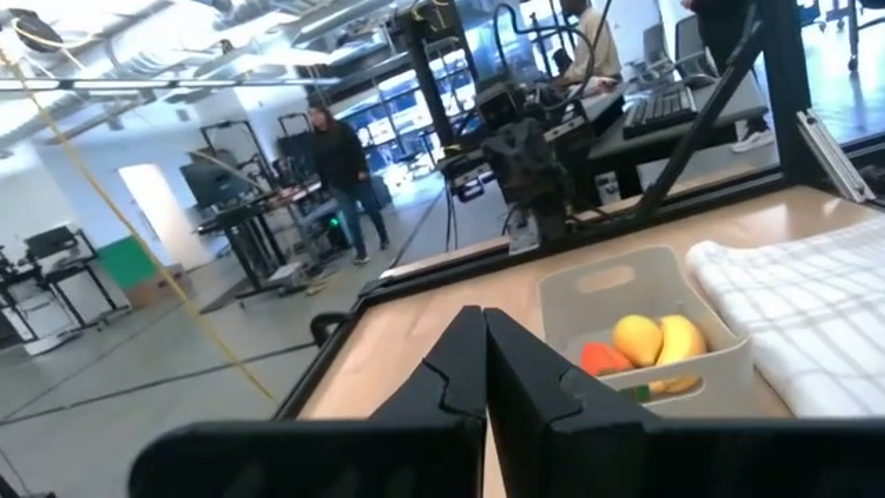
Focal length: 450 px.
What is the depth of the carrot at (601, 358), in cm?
38.6
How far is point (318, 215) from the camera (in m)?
4.761
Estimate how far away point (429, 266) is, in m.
0.866
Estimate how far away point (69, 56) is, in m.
4.209
